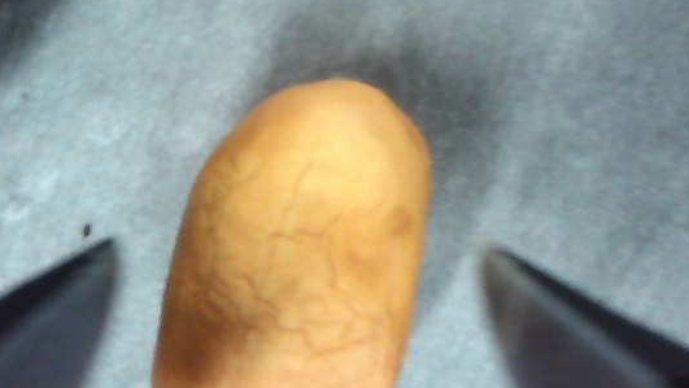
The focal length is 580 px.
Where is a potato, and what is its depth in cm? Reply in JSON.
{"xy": [293, 271], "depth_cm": 11.1}
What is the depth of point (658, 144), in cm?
15.5
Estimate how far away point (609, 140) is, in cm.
15.6
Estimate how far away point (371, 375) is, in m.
0.113
